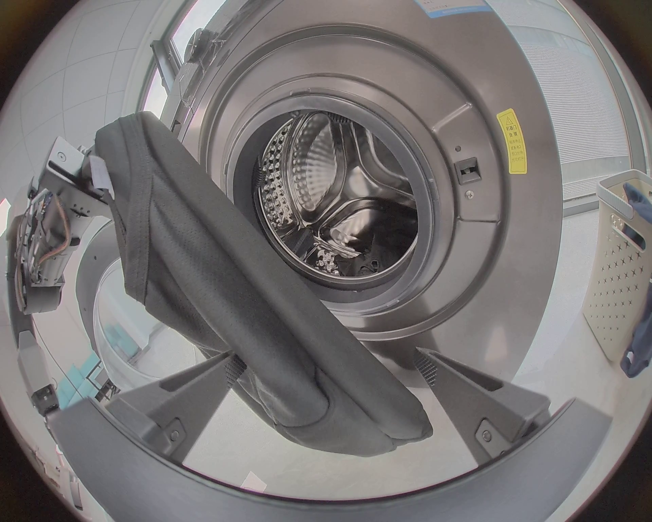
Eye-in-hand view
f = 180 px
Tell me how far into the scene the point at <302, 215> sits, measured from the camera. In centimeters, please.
about 59.9 centimeters

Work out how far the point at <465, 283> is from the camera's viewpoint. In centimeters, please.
about 17.9 centimeters

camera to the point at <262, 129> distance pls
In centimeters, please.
about 18.6 centimeters

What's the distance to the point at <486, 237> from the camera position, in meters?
about 0.141 meters

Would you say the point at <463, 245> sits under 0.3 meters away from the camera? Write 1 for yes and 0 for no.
1

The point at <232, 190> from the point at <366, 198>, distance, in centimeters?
about 33.4 centimeters

